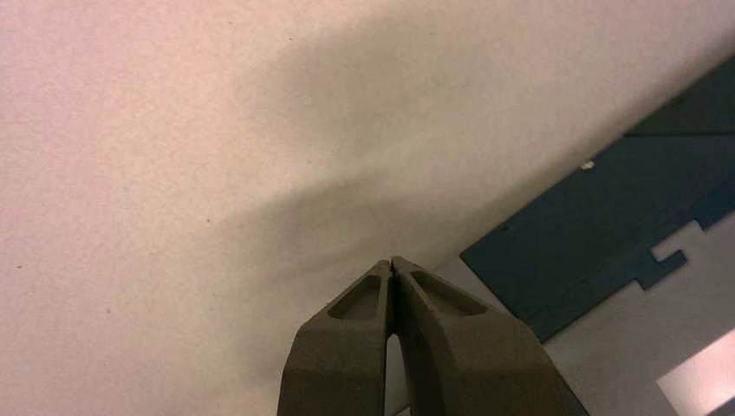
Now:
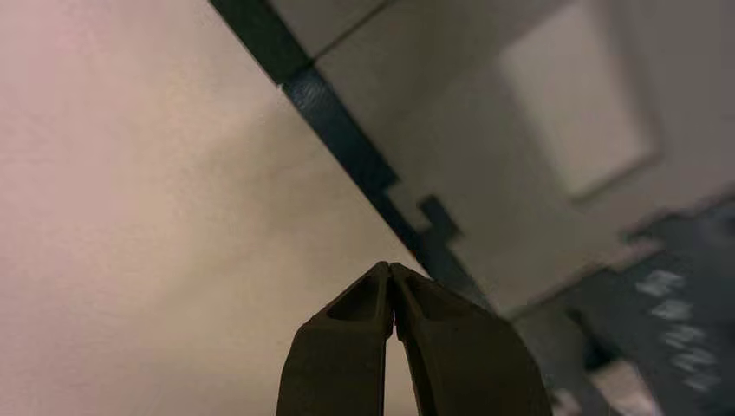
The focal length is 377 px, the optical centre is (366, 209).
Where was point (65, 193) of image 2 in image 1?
[227, 320]
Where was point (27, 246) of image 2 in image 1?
[171, 360]
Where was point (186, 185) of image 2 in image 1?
hidden
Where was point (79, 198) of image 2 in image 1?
[237, 326]
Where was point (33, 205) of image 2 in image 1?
[195, 326]
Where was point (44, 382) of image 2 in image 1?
out of view
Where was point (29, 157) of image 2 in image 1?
[212, 286]
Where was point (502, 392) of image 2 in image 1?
on the gripper
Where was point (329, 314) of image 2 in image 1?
on the gripper
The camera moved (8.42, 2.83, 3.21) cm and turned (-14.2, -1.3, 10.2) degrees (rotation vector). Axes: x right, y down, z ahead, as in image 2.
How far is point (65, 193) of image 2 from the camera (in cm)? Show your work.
In image 1: (227, 320)
Lens distortion: small
With the camera's turn undone = (227, 320) rotated by (14.2, 1.3, -10.2) degrees = (255, 244)
Shift in x = 255 - 65 = 190 px
Pixels from centre = 255 - 366 = -111 px
Depth = (focal length × move right - pixels from centre × move ahead) / shift = (377 × 8.42 - (-111) × 3.21) / 190 = (3174.34 - (-356.31)) / 190 = 3530.65 / 190 = 18.6 cm
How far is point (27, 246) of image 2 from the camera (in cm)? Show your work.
In image 1: (171, 360)
Lens distortion: small
With the camera's turn undone = (171, 360) rotated by (14.2, 1.3, -10.2) degrees = (215, 287)
Shift in x = 215 - 27 = 188 px
Pixels from centre = 215 - 366 = -151 px
Depth = (focal length × move right - pixels from centre × move ahead) / shift = (377 × 8.42 - (-151) × 3.21) / 188 = (3174.34 - (-484.71)) / 188 = 3659.05 / 188 = 19.5 cm
